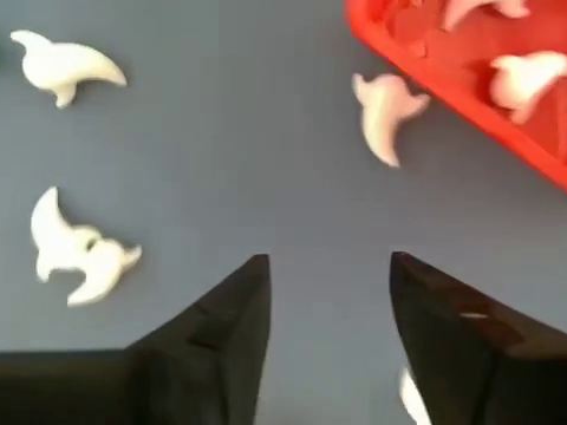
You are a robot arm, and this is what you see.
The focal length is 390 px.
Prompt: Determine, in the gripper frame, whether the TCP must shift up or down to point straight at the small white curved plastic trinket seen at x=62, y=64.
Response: Move up.

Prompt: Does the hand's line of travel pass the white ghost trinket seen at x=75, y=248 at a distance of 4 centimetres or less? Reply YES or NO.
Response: NO

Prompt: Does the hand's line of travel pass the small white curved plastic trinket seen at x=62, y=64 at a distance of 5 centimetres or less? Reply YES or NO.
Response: NO

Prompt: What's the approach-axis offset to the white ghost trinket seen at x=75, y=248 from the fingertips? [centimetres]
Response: Around 4.5 centimetres forward.

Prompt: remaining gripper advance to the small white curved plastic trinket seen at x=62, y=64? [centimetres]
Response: Estimated 4.6 centimetres.

